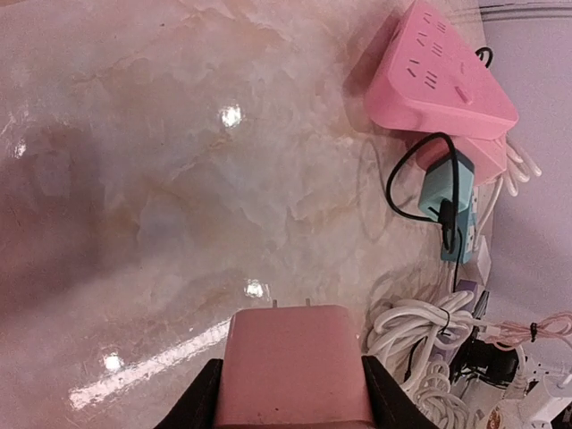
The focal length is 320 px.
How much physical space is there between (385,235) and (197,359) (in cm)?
17.5

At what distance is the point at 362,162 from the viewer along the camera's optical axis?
0.702ft

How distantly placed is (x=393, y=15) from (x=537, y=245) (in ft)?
2.299

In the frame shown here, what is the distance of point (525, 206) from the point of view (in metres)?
0.622

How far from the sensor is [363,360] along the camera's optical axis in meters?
0.089

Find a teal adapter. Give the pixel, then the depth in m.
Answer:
[444, 193], 0.209 m

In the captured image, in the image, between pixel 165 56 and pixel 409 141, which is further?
pixel 409 141

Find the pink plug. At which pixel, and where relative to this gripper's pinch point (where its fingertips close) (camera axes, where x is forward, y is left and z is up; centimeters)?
[299,365], offset (-1.9, -0.2, 1.2)

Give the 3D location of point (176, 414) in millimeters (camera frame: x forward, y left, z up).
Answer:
(62, 26, -47)

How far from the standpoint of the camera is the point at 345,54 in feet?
0.622

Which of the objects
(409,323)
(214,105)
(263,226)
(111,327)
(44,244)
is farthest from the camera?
(409,323)

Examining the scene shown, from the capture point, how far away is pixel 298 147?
0.170m

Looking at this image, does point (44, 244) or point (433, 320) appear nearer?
point (44, 244)

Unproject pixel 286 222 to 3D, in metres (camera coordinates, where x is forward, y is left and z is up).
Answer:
(0.170, 0.000, -0.004)

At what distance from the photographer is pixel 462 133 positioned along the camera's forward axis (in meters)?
0.200

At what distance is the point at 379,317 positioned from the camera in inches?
9.37

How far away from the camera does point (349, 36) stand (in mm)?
191

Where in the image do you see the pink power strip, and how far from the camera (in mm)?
(439,76), 176 mm

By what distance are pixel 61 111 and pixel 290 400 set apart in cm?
11.6

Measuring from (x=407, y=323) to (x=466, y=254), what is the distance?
166 millimetres
